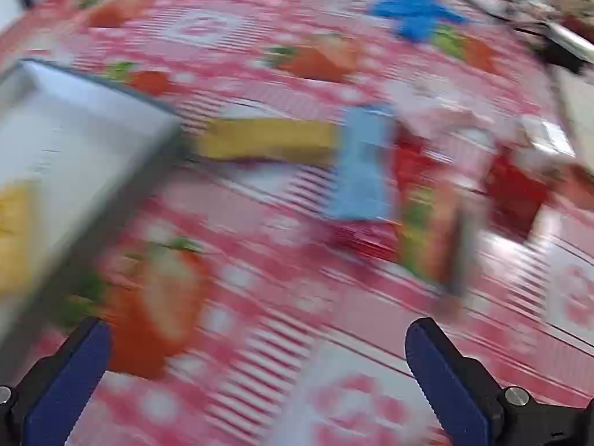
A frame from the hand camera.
To slide the tray at (46, 110) toward the centre of the photo, which side of it should I push, right or left?
Answer: left
If the yellow packet at (269, 139) slides left in the image, does the sideways gap between it and the blue packet at (361, 163) get smaller?
Answer: no
Assuming x increases rightward, does the tray at (46, 110) have a larger x-coordinate than the image's centre pixel?
Answer: no
